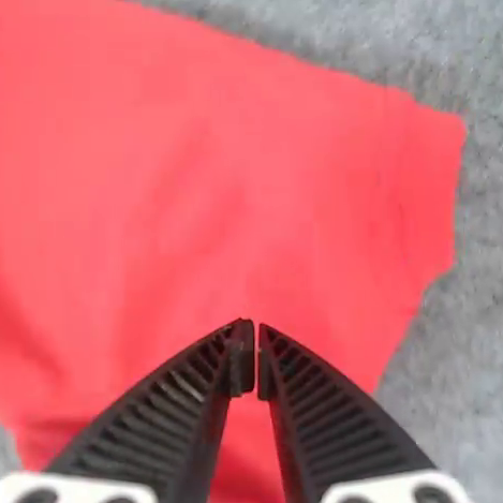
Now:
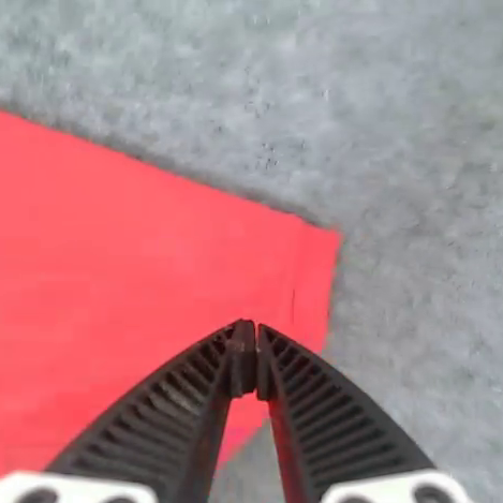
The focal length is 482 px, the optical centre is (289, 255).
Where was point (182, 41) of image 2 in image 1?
out of view
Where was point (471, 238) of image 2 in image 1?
out of view
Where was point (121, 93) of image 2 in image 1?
out of view
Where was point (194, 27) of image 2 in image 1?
out of view
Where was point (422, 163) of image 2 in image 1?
out of view
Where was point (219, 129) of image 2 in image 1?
out of view
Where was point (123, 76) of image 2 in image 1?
out of view
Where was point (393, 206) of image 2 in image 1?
out of view
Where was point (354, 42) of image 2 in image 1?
out of view
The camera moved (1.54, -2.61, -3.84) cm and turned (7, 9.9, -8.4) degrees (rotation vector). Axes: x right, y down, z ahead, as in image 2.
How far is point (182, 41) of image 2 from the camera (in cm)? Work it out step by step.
Match in image 1: out of view, so can't triangulate
Depth by eye ≈ 20.7 cm
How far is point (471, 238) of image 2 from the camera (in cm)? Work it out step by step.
Match in image 1: out of view, so can't triangulate
Depth by eye ≈ 25.5 cm
